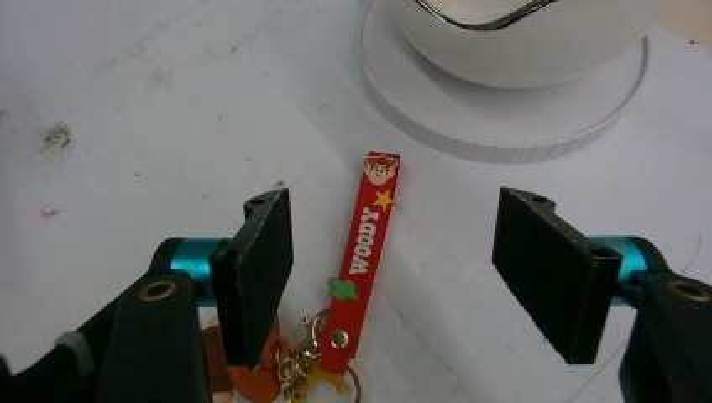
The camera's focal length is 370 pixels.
Which would the camera see as farther away: the surface at (157, 68) or the surface at (618, 99)? the surface at (157, 68)
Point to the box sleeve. not found
Depth estimate for the red strap, please. I need it in centimetres. 17.5 cm
what depth is the white bowl near (513, 29) at
I need it in centimetres. 13.8 cm
